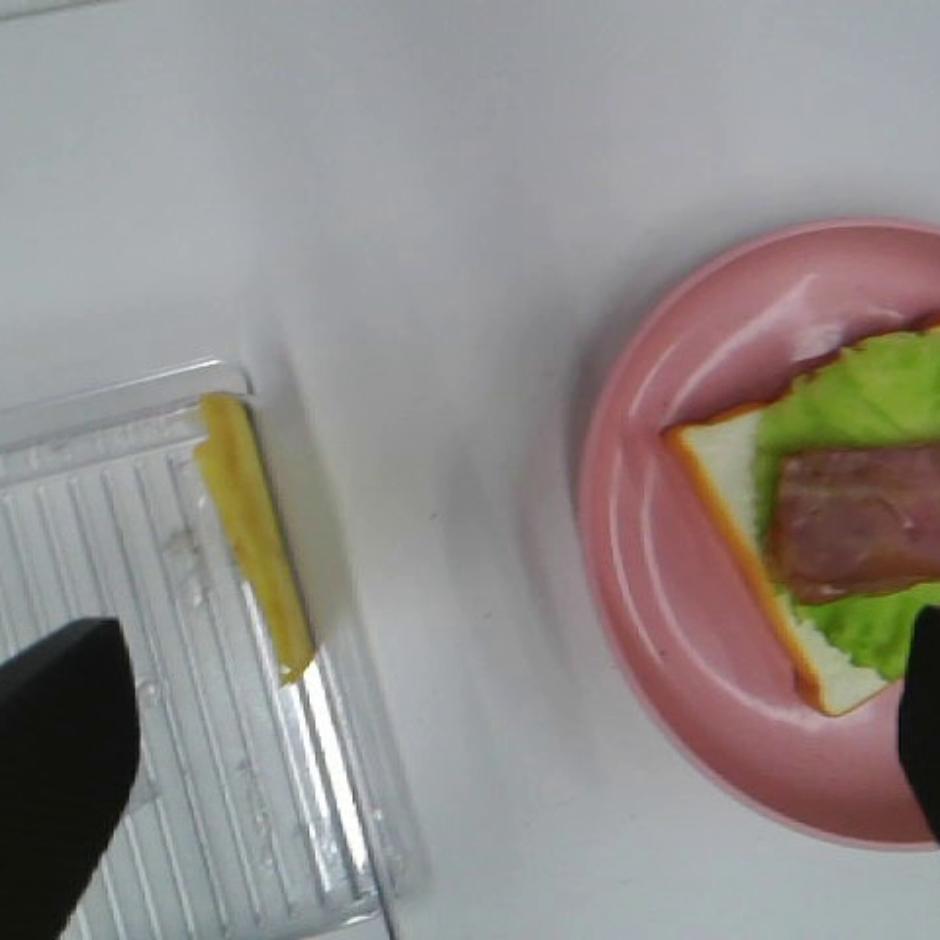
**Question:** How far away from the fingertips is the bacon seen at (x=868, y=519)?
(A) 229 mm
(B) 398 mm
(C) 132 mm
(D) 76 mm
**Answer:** (A) 229 mm

